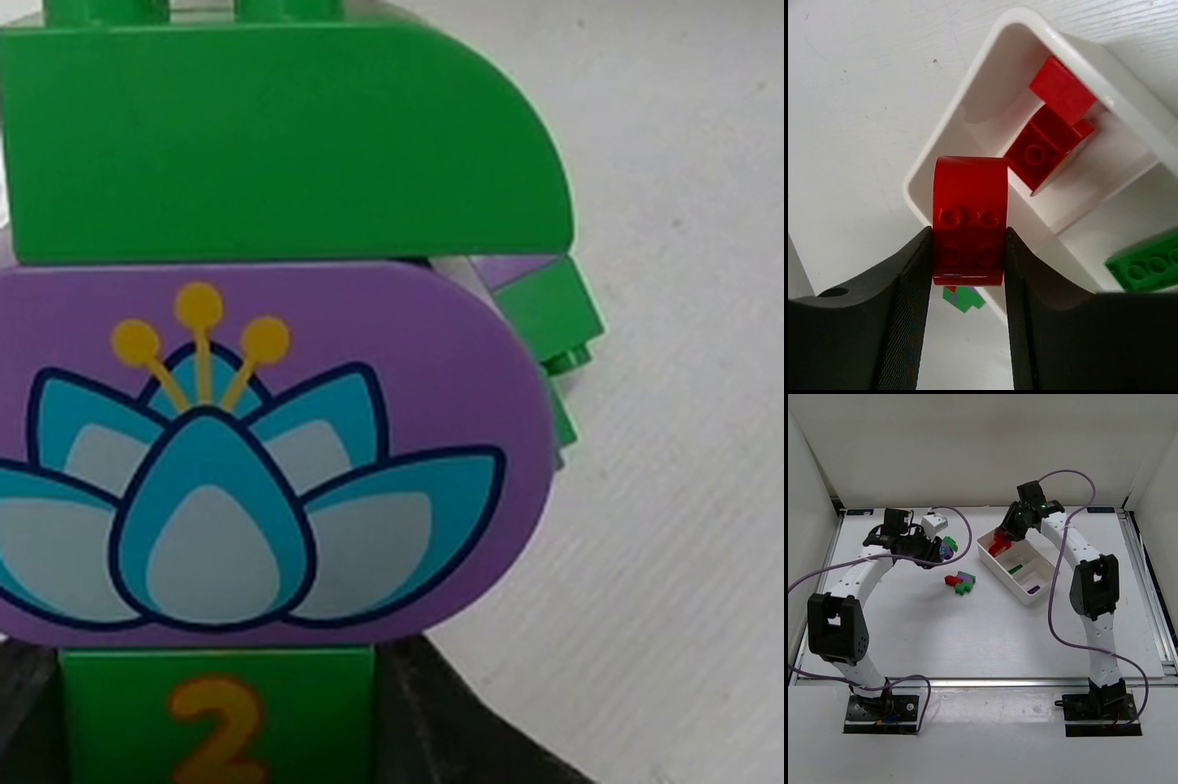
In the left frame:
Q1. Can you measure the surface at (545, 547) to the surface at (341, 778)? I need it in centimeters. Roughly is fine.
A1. ~18 cm

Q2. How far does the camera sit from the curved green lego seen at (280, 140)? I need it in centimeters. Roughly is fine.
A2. About 10 cm from the camera.

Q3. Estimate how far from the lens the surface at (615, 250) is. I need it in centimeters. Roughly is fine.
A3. 31 cm.

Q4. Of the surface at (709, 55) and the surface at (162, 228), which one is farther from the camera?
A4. That would be the surface at (709, 55).

